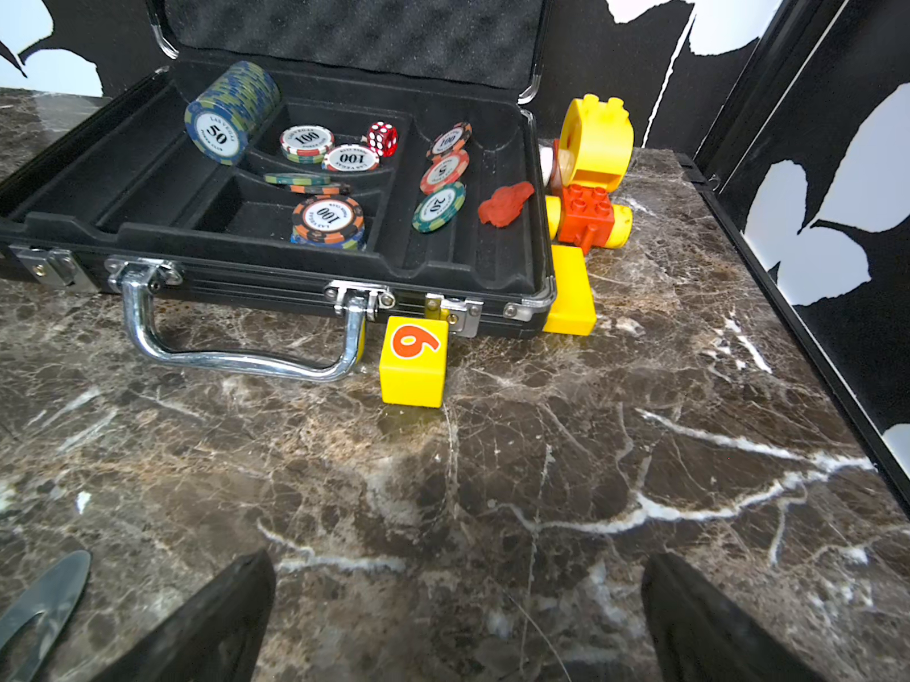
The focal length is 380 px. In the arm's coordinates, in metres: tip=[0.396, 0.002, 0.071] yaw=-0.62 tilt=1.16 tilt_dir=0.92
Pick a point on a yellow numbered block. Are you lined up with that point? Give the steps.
Yellow numbered block: at (570, 318)
Spot straight below the gripper: (445, 607)
Gap right in the image ≈ 0.061 m
Gap up in the image ≈ 0.119 m
Image right, in the arm's axes = (cos(yaw), sin(yaw)) = (cos(-0.62), sin(-0.62)) = (0.814, -0.581)
Image up, in the arm's axes = (-sin(yaw), cos(yaw)) = (0.581, 0.814)
Move = gap right × image right + gap up × image up = 0.061 × (0.814, -0.581) + 0.119 × (0.581, 0.814) = (0.119, 0.061) m
Goal = tip + move = (0.396, 0.002) + (0.119, 0.061) = (0.515, 0.063) m
Distance to move = √(0.119² + 0.061²) = 0.134 m
Lined up (within 0.02 m)? 0.134 ≥ 0.02, so no
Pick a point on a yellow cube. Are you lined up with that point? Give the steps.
Yellow cube: at (414, 346)
Spot straight below the gripper: (445, 607)
Gap right in the image ≈ -0.017 m
Gap up in the image ≈ 0.084 m
Image right, in the arm's axes = (cos(yaw), sin(yaw)) = (cos(-0.62), sin(-0.62)) = (0.814, -0.581)
Image up, in the arm's axes = (-sin(yaw), cos(yaw)) = (0.581, 0.814)
Move = gap right × image right + gap up × image up = -0.017 × (0.814, -0.581) + 0.084 × (0.581, 0.814) = (0.035, 0.078) m
Goal = tip + move = (0.396, 0.002) + (0.035, 0.078) = (0.431, 0.080) m
Distance to move = √(0.035² + 0.078²) = 0.085 m
Lined up (within 0.02 m)? 0.085 ≥ 0.02, so no
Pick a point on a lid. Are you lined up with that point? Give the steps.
Lid: at (467, 41)
Spot straight below the gripper: (445, 607)
Gap right in the image ≈ 0.006 m
Gap up in the image ≈ 0.322 m
Image right, in the arm's axes = (cos(yaw), sin(yaw)) = (cos(-0.62), sin(-0.62)) = (0.814, -0.581)
Image up, in the arm's axes = (-sin(yaw), cos(yaw)) = (0.581, 0.814)
Move = gap right × image right + gap up × image up = 0.006 × (0.814, -0.581) + 0.322 × (0.581, 0.814) = (0.192, 0.259) m
Goal = tip + move = (0.396, 0.002) + (0.192, 0.259) = (0.588, 0.261) m
Distance to move = √(0.192² + 0.259²) = 0.322 m
Lined up (within 0.02 m)? 0.322 ≥ 0.02, so no
